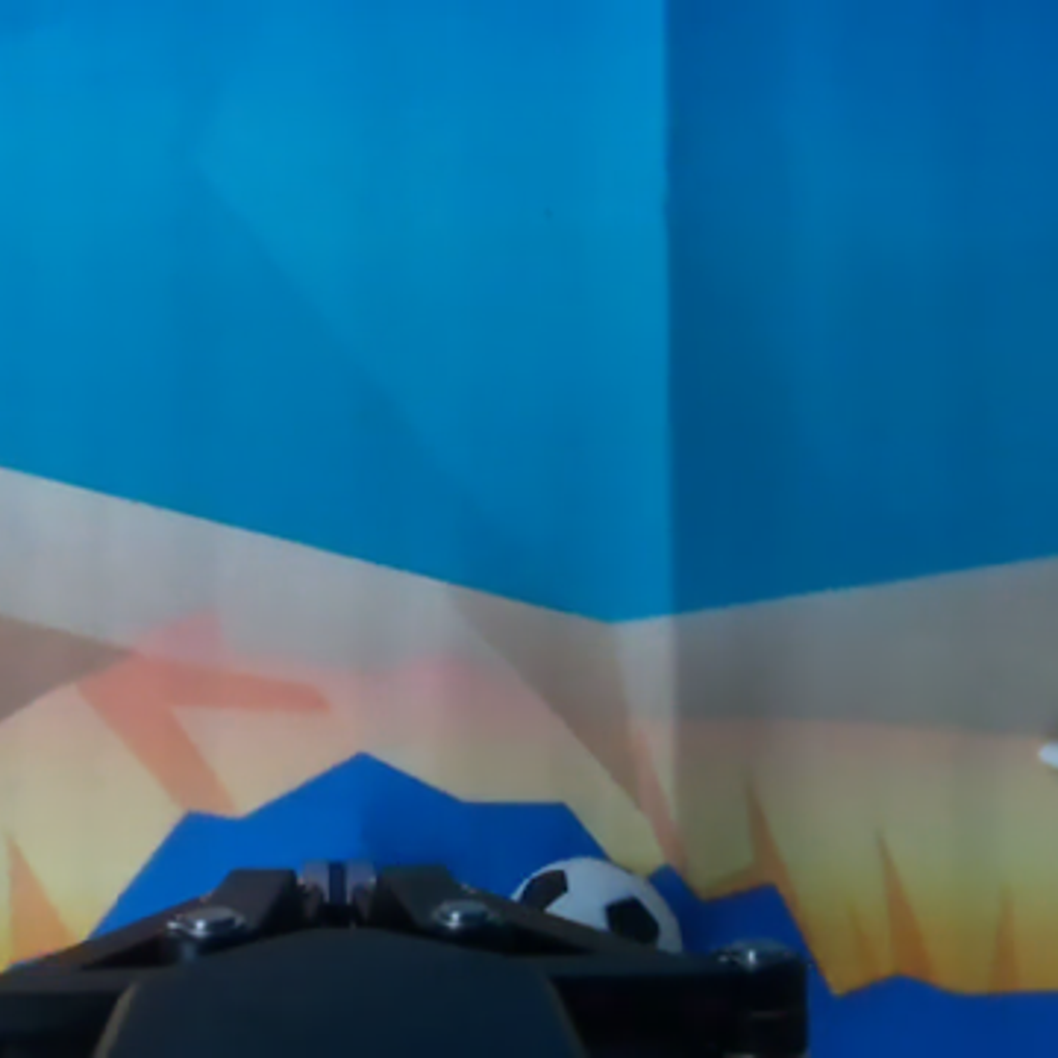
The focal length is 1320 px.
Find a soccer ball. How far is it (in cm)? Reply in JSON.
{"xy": [583, 891], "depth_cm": 25.5}
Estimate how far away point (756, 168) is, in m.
0.28
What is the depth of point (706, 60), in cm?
28.5
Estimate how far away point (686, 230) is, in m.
0.28
